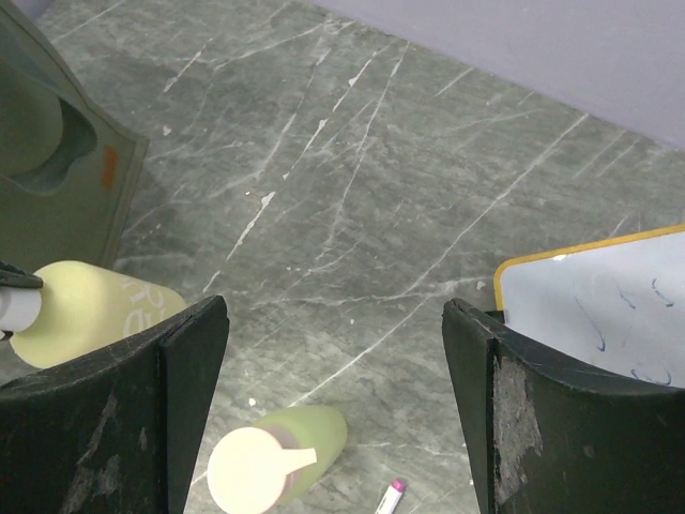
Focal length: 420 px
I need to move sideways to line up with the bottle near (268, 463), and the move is 4.5 cm to the left.
